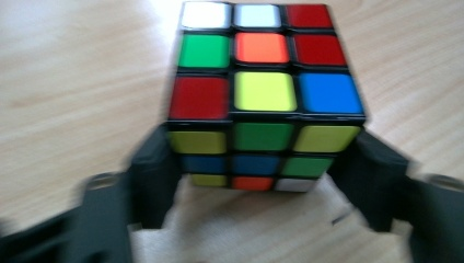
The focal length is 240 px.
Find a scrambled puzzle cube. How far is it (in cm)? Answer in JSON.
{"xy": [266, 115], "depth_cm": 6.1}
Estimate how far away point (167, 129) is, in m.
0.07
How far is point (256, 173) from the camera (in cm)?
8.6
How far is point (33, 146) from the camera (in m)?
0.13
